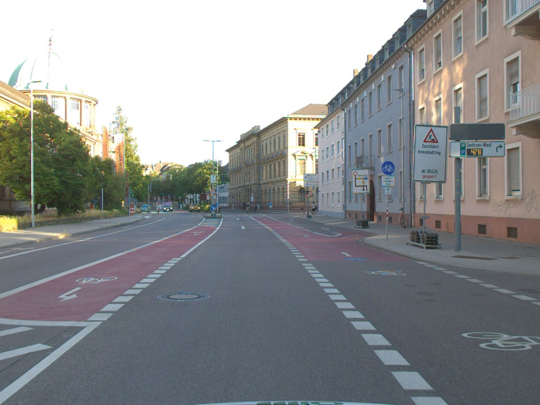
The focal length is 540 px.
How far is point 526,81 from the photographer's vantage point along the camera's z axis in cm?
2075

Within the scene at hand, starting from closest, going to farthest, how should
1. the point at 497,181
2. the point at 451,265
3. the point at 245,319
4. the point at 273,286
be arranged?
the point at 245,319 < the point at 273,286 < the point at 451,265 < the point at 497,181

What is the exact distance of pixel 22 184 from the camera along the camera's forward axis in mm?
36911

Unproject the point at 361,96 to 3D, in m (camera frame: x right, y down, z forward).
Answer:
(8.25, -9.13, 49.03)

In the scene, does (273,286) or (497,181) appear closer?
(273,286)

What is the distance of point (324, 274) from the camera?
11.8m

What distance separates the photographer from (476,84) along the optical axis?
25.2 metres

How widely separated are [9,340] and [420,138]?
16.6m

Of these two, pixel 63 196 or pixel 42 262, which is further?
pixel 63 196

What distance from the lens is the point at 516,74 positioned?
71.5 feet

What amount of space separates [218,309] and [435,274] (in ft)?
19.8

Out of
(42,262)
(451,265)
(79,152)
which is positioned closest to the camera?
(451,265)

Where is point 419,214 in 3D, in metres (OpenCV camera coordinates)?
(9.18, 0.69, 33.54)

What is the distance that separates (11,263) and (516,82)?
1941cm

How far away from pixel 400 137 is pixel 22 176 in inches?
1006

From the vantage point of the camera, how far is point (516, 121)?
19.2m

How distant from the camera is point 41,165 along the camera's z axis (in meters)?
36.6

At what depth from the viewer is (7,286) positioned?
1050 cm

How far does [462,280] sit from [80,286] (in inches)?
298

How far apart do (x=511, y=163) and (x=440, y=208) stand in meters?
7.97

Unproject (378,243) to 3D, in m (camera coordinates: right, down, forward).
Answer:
(4.15, 1.51, 20.89)

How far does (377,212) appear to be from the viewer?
43.5 meters

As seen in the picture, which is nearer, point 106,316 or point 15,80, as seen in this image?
point 106,316
